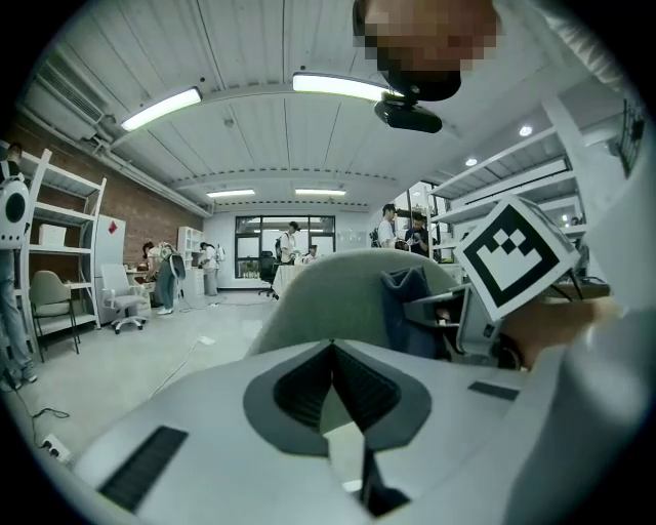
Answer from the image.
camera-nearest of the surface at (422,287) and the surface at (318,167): the surface at (422,287)
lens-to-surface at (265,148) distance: 2.32 m
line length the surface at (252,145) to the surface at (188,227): 3.10 m
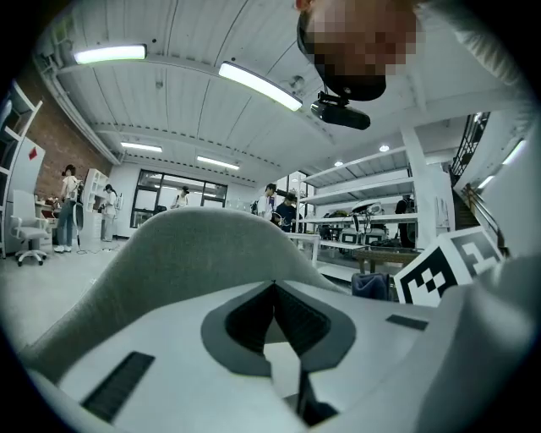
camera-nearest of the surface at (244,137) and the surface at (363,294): the surface at (363,294)
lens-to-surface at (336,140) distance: 2.49 m
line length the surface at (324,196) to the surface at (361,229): 0.84 m
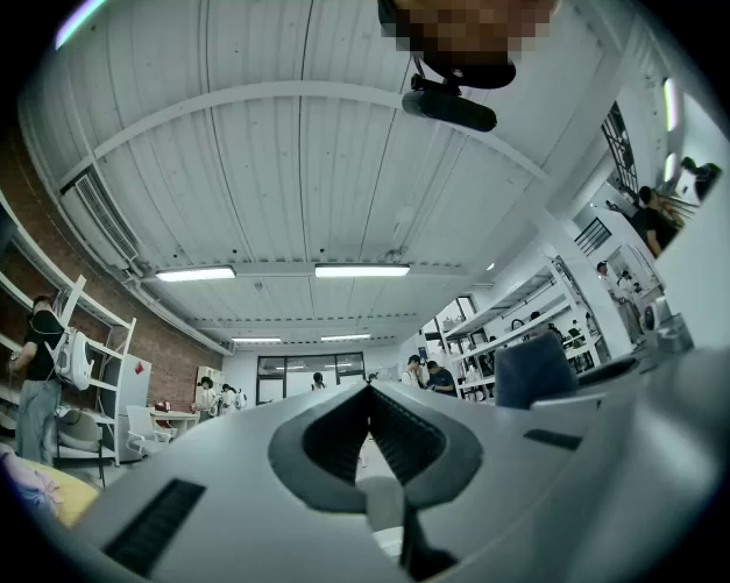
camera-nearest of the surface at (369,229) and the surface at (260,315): the surface at (369,229)
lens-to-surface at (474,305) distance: 7.97 m
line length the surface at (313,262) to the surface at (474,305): 8.42 m
